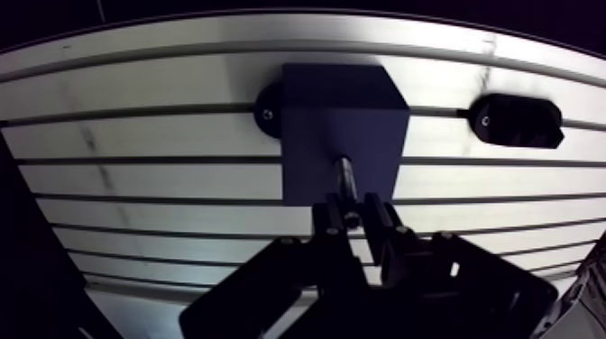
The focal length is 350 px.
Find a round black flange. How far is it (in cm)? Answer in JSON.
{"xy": [267, 109], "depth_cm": 25.3}
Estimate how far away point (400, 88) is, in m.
0.252
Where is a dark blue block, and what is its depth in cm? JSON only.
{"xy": [334, 108], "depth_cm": 18.8}
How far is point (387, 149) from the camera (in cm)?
20.3
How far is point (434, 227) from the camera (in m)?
0.347
